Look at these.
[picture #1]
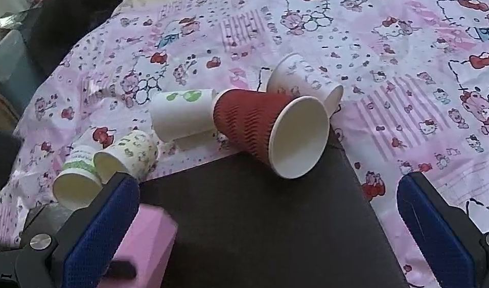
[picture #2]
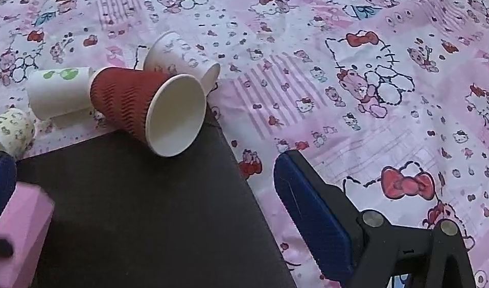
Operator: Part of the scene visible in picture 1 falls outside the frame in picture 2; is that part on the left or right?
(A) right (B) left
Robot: (B) left
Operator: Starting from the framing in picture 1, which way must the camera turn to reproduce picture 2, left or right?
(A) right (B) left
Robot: (A) right
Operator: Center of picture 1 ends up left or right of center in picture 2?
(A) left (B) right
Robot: (A) left
